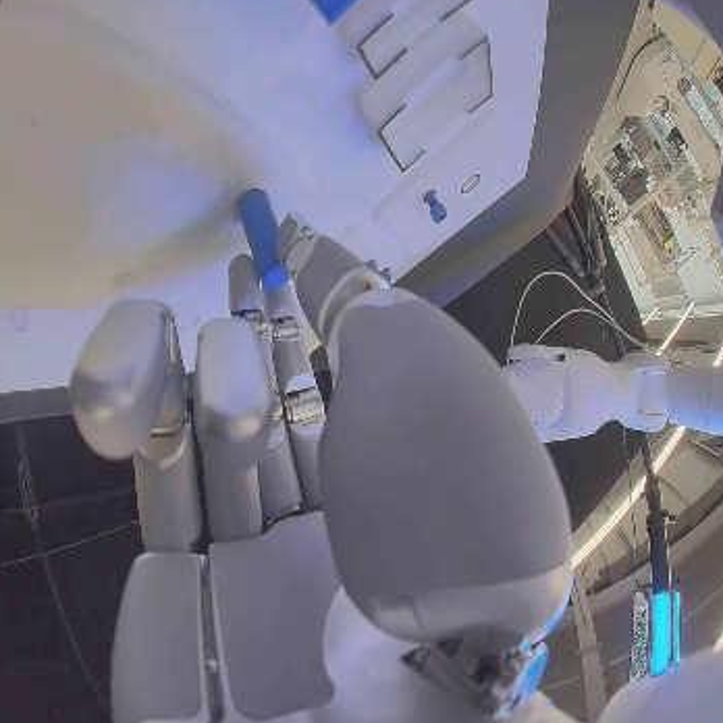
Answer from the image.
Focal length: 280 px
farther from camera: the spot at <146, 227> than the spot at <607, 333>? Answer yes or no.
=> No
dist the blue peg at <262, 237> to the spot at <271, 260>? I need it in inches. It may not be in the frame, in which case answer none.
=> Roughly 0.4 inches
